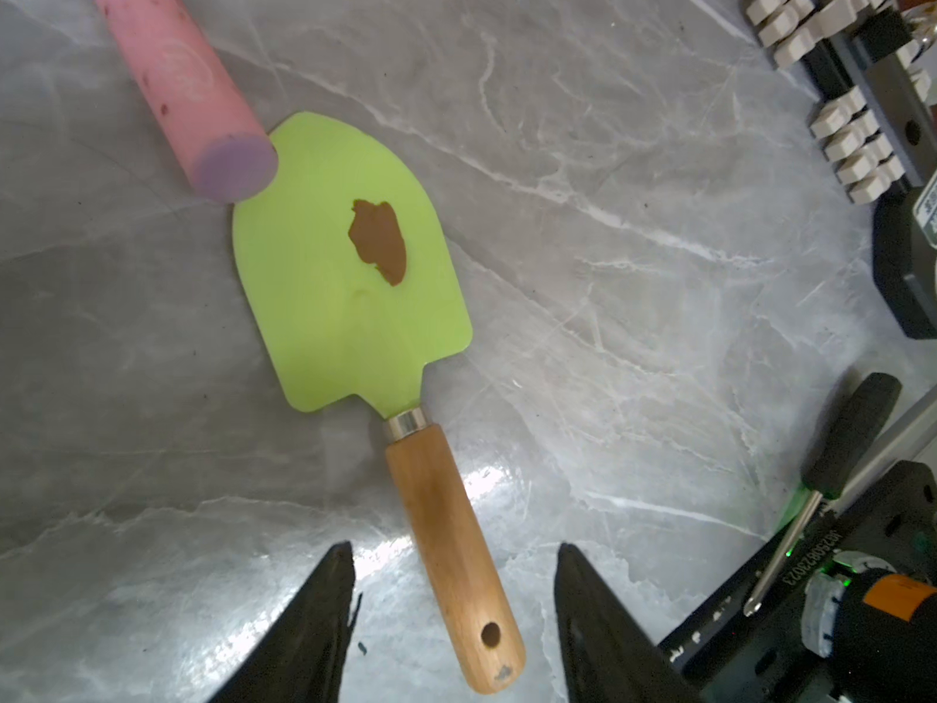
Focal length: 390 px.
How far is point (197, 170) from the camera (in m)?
0.108
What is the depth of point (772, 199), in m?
0.215
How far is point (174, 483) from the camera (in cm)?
13.1
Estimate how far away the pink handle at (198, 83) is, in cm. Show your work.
Actual size ≈ 2.3 cm
Opposite edges: (151, 110), (225, 69)
Size in the image = √((225 - 151)² + (110 - 69)²) = 85 px
Depth = focal length · actual size / size in the image = 390 · 2.3 / 85 = 10.6 cm
